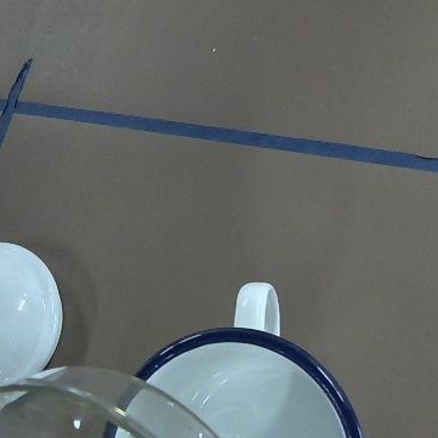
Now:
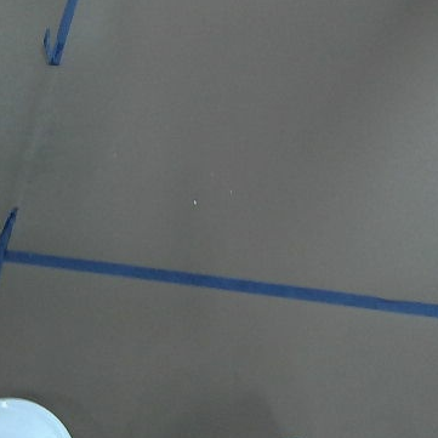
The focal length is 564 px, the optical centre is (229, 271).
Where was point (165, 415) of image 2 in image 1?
[158, 271]
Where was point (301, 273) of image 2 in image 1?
[325, 125]
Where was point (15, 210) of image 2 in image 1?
[29, 61]
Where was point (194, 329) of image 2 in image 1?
[199, 183]
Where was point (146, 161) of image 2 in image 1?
[168, 7]
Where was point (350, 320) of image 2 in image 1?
[375, 179]
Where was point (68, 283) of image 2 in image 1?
[75, 132]
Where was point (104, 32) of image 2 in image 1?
out of view
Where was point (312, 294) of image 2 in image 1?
[335, 148]
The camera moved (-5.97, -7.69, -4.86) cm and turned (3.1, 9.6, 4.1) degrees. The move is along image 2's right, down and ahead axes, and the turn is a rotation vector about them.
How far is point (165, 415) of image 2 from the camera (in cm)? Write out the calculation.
Same point in image 1: (158, 271)
Lens distortion: small
Corrected for the turn = (158, 271) rotated by (-3.1, -9.6, -4.1) degrees = (60, 311)
Parallax in x = 60 − 165 = -105 px
Pixels from centre = 60 − 229 = -169 px
Depth = (focal length × move right − pixels from centre × move ahead) / parallax = (564 × (-5.97) − (-169) × (-4.86)) / (-105) = (-3367.08 − 821.34) / (-105) = -4188.42 / (-105) = 39.9 cm
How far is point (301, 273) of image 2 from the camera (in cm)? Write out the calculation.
Same point in image 1: (325, 125)
Lens distortion: small
Corrected for the turn = (325, 125) rotated by (-3.1, -9.6, -4.1) degrees = (220, 156)
Parallax in y = 156 − 273 = -117 px
Pixels from centre = 156 − 271 = -115 px
Depth = (focal length × move down − pixels from centre × move ahead) / parallax = (564 × (-7.69) − (-115) × (-4.86)) / (-117) = (-4337.16 − 558.9) / (-117) = -4896.06 / (-117) = 41.8 cm
